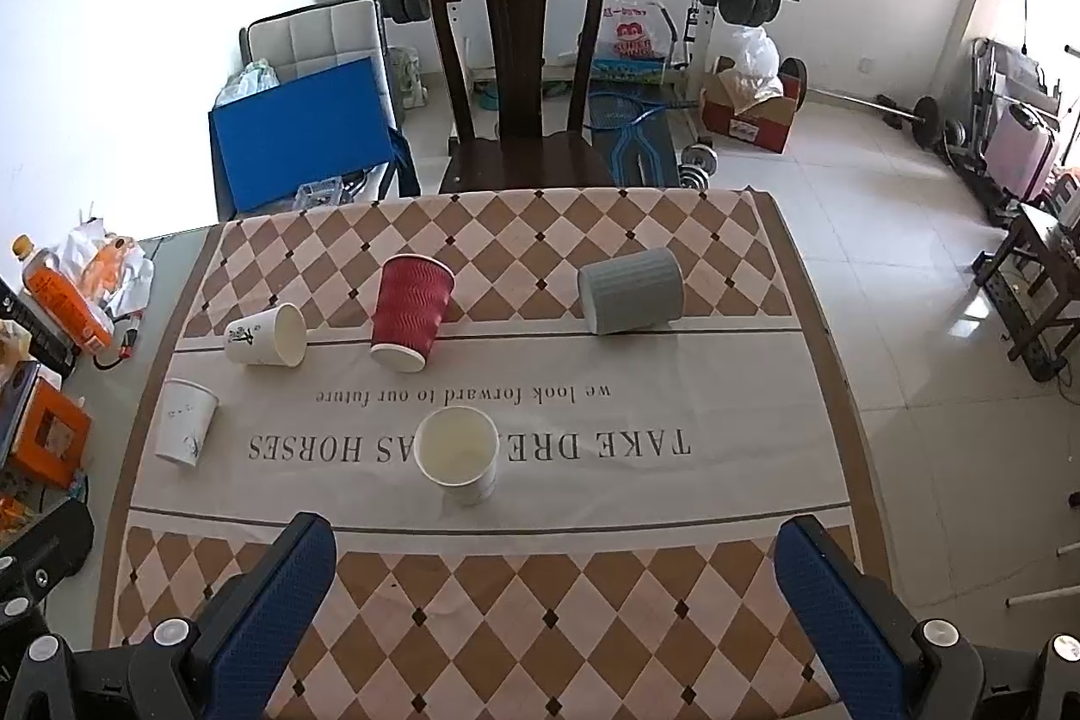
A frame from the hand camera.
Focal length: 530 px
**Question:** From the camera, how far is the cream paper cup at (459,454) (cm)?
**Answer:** 46.3 centimeters.

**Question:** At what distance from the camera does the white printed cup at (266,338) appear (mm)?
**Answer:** Depth: 535 millimeters.

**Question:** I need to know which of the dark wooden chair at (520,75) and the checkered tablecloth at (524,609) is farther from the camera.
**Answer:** That's the dark wooden chair.

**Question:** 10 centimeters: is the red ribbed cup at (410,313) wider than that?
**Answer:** No

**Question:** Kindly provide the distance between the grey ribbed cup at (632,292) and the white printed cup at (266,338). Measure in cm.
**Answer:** Close to 40.9 centimeters.

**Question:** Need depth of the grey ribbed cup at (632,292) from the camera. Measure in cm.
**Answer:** Maybe 55.2 centimeters.

